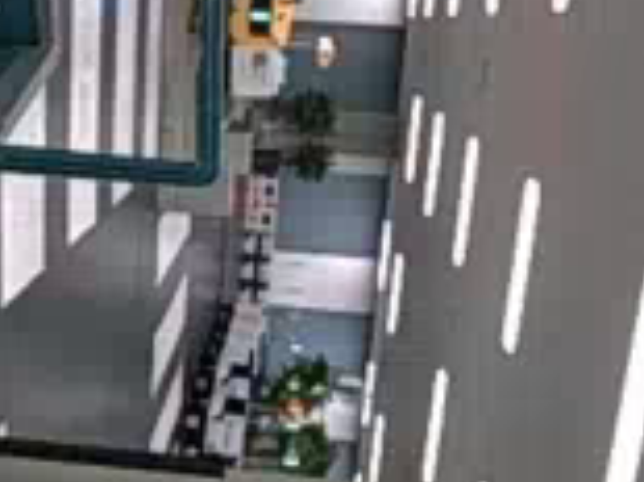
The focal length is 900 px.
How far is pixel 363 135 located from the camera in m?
12.781

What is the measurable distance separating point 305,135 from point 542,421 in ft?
24.985

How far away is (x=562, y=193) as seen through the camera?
5.904m

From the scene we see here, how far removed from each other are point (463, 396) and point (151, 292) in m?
2.967

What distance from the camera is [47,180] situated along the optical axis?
11.894 ft

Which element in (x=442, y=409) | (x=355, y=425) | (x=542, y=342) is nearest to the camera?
(x=542, y=342)

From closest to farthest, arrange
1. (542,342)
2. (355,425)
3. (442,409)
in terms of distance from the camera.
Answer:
(542,342)
(442,409)
(355,425)

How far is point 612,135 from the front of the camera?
510.3 cm

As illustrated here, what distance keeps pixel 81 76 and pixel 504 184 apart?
163.98 inches

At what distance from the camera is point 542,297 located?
6154mm

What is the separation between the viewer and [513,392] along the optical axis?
6579 mm

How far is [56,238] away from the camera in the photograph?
151.07 inches

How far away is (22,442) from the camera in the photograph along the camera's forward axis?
275.5 cm

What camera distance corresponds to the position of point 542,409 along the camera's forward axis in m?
5.818

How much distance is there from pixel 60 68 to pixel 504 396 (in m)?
4.292

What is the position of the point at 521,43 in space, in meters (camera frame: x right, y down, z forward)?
(1.501, -1.524, 7.324)

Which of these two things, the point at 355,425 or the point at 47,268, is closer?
the point at 47,268

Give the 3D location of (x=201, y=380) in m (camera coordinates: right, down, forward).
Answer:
(-1.381, 1.582, 10.115)

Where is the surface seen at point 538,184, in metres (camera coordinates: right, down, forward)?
(1.442, -0.380, 6.484)

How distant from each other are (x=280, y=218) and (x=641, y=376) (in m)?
8.916

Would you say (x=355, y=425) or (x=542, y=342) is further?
(x=355, y=425)

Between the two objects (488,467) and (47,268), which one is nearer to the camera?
(47,268)

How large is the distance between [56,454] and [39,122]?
135.1cm
